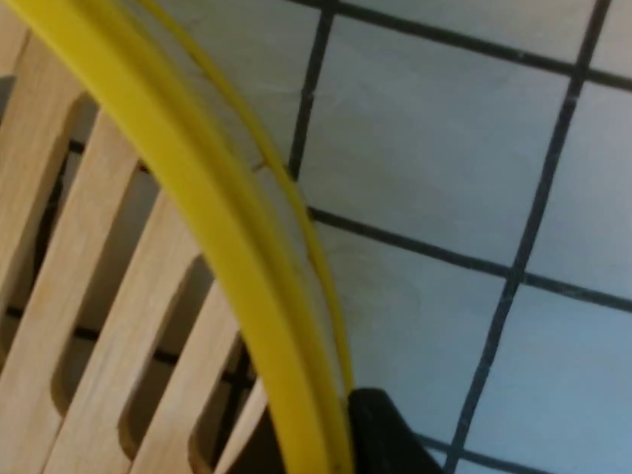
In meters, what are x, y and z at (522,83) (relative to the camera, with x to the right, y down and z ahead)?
(0.037, -0.027, 0.126)

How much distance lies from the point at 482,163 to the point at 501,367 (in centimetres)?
4.1

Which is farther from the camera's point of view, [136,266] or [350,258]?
[350,258]

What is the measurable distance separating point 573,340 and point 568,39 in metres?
0.06

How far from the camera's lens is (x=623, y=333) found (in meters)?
0.13

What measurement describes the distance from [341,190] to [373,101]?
18mm

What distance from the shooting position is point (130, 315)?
11.5cm

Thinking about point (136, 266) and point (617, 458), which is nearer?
point (136, 266)

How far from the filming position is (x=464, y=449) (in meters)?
0.14

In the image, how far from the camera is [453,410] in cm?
14.1

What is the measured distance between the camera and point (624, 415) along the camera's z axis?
136mm

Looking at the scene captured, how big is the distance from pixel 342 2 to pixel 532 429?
0.299ft

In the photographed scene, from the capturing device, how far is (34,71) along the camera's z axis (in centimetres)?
11.1

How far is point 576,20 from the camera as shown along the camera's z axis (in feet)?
0.40

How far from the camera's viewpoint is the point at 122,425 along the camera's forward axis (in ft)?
0.39

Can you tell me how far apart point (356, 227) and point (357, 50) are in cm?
3.3

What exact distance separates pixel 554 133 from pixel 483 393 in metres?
0.05

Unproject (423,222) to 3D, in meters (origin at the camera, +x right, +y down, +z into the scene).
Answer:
(0.021, -0.003, 0.133)

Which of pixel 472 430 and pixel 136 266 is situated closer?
pixel 136 266

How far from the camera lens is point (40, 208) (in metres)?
0.12

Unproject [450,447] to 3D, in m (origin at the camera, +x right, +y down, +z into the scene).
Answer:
(0.028, 0.044, 0.142)
